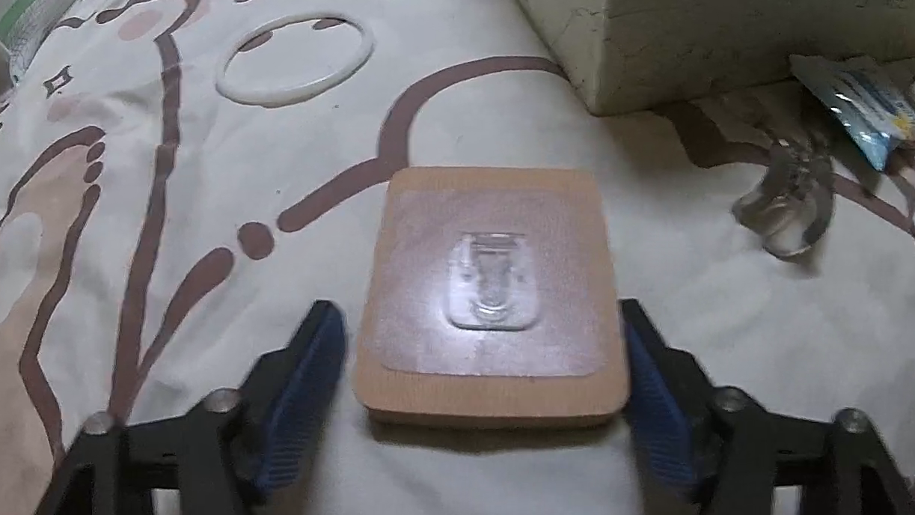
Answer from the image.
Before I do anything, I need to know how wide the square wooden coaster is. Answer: About 6 cm.
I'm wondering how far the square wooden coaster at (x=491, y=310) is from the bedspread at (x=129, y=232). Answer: approx 14 cm
